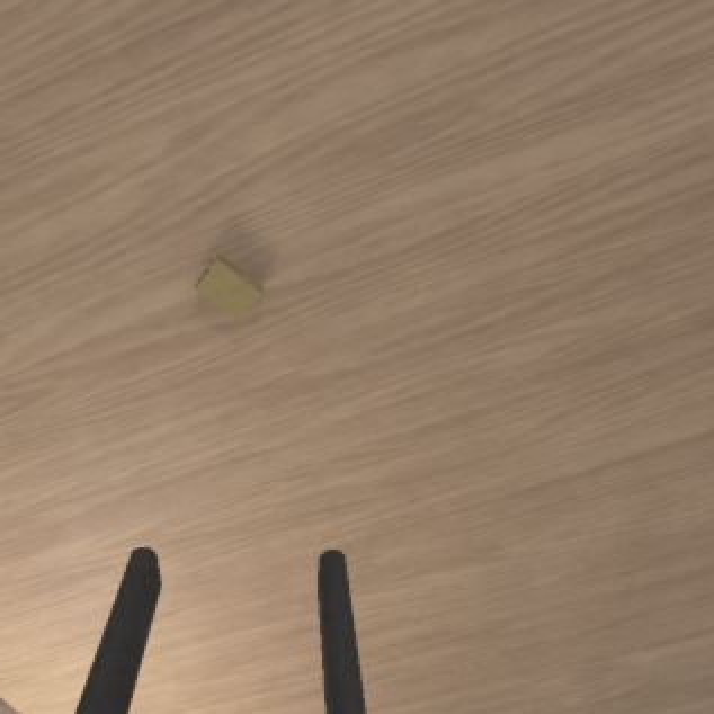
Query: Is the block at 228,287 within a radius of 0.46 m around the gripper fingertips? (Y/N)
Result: Y
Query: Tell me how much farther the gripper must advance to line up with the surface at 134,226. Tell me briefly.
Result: About 0.221 m, forward only.
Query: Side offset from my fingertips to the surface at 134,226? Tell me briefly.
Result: 0.075 m to the left or so.
